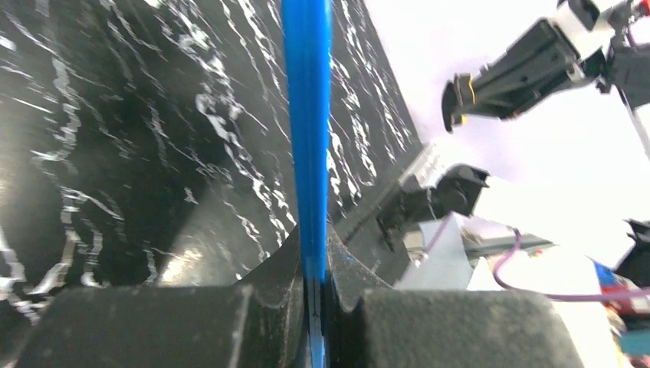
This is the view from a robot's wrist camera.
In terms of distance to the camera, which is greater: the point at [505, 133] or the point at [509, 202]?
=> point at [505, 133]
which one is more distant the point at [437, 113] or the point at [18, 61]
=> point at [437, 113]
Which of the two, the point at [526, 152] or the point at [221, 218], is further from the camera?
=> point at [526, 152]
How far from the camera would you say the point at [85, 171] is, in millimeters? Just the number.
=> 241
